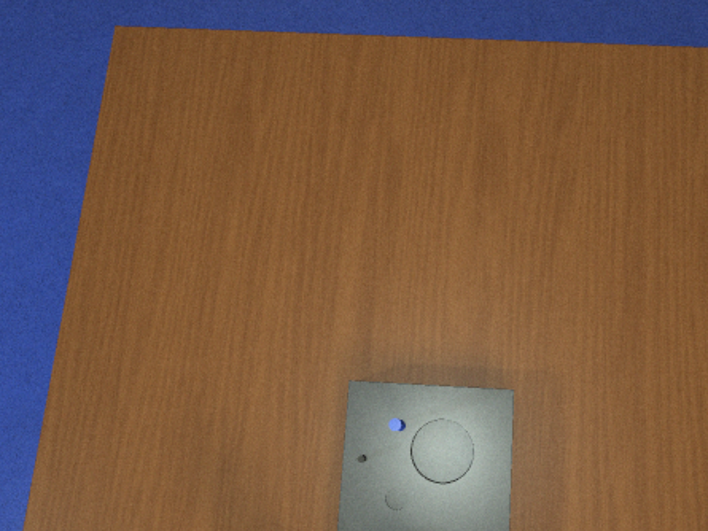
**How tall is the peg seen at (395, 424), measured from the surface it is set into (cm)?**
4 centimeters

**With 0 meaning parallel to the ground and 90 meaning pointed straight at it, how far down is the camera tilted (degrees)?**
73°

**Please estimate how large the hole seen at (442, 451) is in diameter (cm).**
5 centimeters

